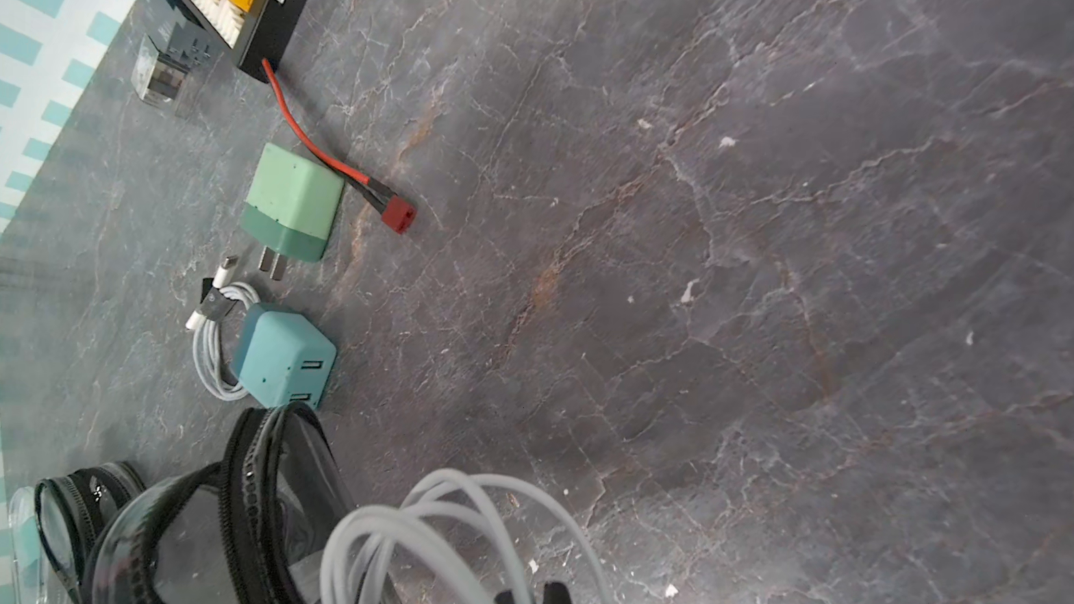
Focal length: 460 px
If y coordinates were measured upward from the bottom edge of the photo, which of the teal adapter seen at [285, 353] or the green adapter seen at [295, 193] would have the larger y?
Answer:
The green adapter.
If only the right half of the picture were blacked out, would the teal adapter seen at [285, 353] be mostly blacked out too?
Answer:
No.
Which half of the picture (right or left) would you mask so that the teal adapter seen at [285, 353] stays visible?
Answer:
Right.
Viewed in portrait after a clockwise quarter-turn, does the green adapter seen at [295, 193] lie toward the top or bottom?
Answer:
Top.
